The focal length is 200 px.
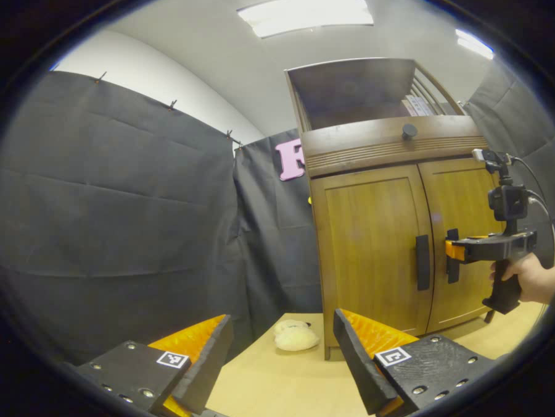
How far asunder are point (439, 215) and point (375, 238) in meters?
0.172

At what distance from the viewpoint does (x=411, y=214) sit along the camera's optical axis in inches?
14.73

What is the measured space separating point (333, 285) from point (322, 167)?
1.062 feet

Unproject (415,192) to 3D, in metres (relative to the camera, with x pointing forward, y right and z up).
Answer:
(0.375, 0.318, 0.045)

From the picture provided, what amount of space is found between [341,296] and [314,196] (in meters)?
0.279

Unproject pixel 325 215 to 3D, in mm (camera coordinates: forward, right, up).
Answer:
(449, 111, -19)

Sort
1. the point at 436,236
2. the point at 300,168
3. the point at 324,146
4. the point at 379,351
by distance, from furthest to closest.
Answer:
the point at 300,168 → the point at 324,146 → the point at 436,236 → the point at 379,351

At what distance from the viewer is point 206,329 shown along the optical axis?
0.314ft

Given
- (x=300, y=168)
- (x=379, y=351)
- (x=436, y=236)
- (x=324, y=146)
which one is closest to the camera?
(x=379, y=351)

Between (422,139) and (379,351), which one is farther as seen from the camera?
(422,139)

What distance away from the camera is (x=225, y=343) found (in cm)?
9.7

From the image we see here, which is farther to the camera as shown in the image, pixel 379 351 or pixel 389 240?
pixel 389 240

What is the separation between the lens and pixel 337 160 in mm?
460

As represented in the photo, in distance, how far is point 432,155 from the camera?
1.190 feet

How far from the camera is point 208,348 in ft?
0.250

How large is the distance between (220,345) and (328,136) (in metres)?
0.526

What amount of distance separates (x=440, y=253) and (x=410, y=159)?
0.866ft

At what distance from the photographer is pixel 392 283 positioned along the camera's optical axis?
0.368 m

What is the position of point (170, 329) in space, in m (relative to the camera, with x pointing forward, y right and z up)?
(0.670, -0.511, -0.650)

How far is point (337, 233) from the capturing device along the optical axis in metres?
0.433

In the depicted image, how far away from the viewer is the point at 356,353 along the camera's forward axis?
66 mm

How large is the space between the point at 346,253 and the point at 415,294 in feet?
0.720

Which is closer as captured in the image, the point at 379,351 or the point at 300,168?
the point at 379,351
